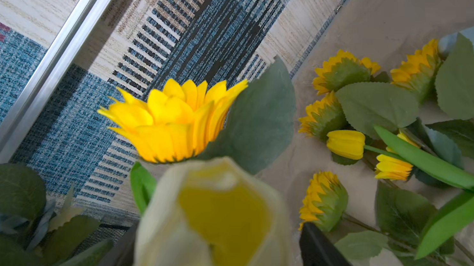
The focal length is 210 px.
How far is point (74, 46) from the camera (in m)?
0.310
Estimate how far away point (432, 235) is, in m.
0.197
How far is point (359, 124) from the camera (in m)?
0.288
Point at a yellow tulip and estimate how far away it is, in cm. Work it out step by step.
Position in the image: (346, 141)
Endpoints: (343, 156), (347, 130)
Span in the image = √((347 − 343)² + (156 − 130)²) = 26 px
Physical span ≈ 3.2 cm
Distance = focal length × physical span / span in the image = 210 × 3.2 / 26 = 25.8 cm
